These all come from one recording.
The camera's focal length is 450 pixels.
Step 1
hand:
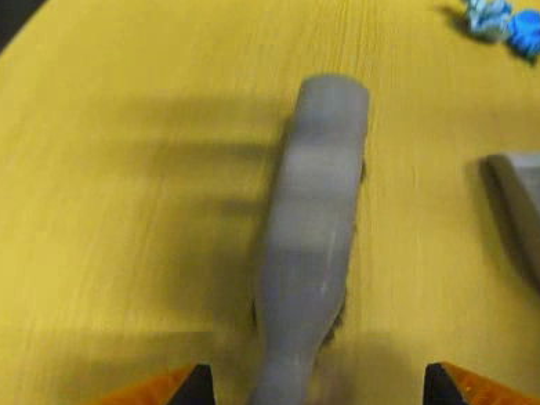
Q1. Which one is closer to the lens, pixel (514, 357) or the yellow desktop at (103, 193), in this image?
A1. pixel (514, 357)

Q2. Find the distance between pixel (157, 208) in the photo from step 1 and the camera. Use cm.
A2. 22.6

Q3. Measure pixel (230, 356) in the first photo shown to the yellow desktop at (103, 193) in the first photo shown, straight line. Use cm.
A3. 12.0

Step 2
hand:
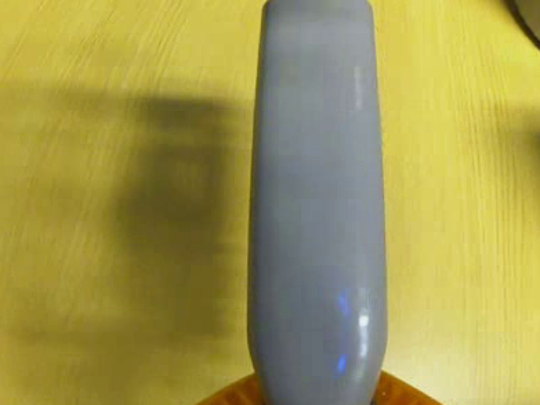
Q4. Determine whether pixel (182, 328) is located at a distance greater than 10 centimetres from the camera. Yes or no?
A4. yes

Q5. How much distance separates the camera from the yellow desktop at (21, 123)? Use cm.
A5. 26.1

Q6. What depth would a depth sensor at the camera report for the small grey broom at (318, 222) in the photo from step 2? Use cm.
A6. 10.7

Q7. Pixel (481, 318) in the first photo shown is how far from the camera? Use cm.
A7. 18.8

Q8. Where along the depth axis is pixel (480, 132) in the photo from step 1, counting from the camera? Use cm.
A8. 24.2

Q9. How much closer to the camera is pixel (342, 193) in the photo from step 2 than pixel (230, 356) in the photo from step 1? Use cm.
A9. 7.8

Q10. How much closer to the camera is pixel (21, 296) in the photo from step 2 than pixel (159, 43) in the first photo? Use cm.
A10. 6.5

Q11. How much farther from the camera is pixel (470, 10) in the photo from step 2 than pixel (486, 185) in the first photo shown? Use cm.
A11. 12.1

